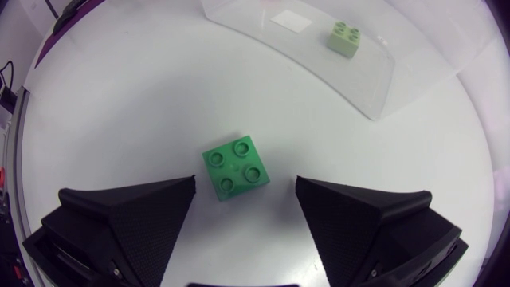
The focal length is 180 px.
More than 5 centimeters wide: is that true of the green brick @ (235, 166)? Format: JSON
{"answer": false}
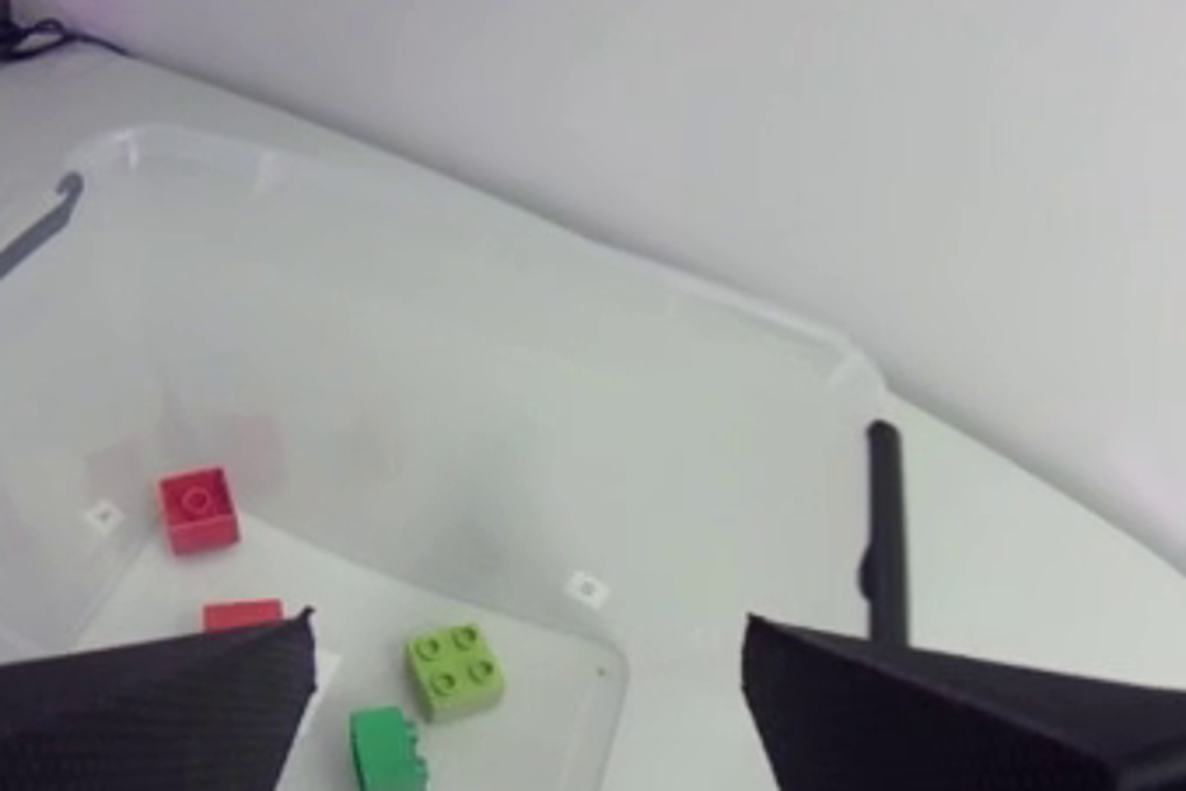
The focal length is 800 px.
More than 5.4 centimeters wide: is that true of the light green brick @ (467, 666)? Format: JSON
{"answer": false}
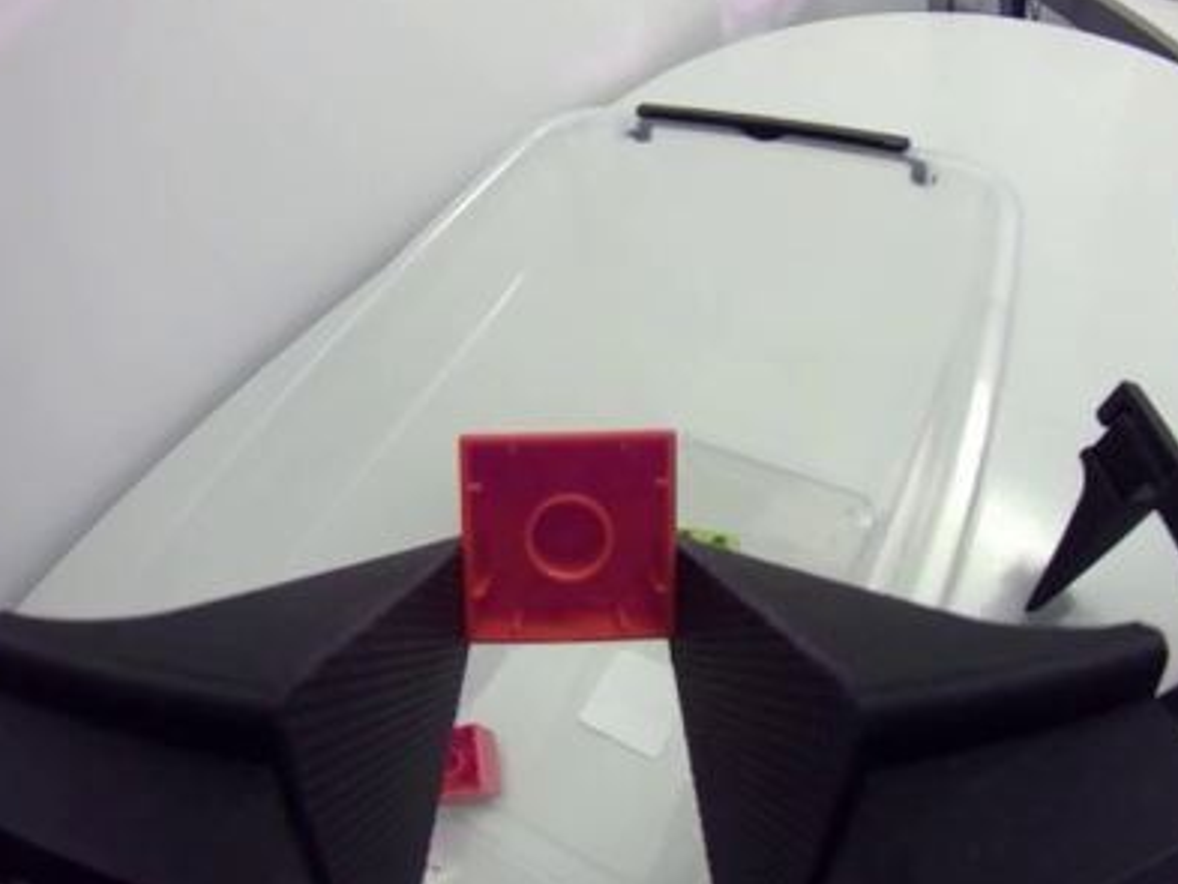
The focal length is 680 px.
More than 2 centimeters wide: is that true of the red duplo brick @ (571, 531)? Format: JSON
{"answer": true}
